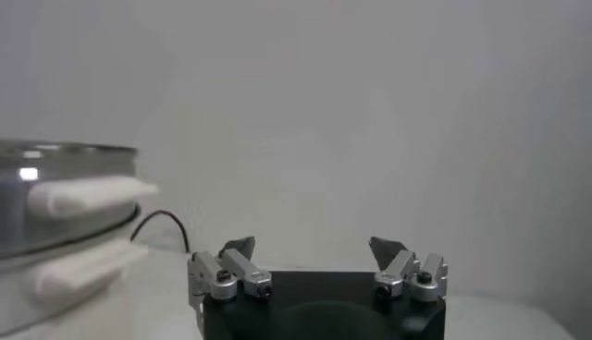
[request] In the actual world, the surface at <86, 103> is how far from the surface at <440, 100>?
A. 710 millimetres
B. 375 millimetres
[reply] A
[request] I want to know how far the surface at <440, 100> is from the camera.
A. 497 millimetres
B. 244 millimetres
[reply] A
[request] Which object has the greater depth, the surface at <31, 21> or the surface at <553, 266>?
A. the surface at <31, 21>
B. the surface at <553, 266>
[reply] A
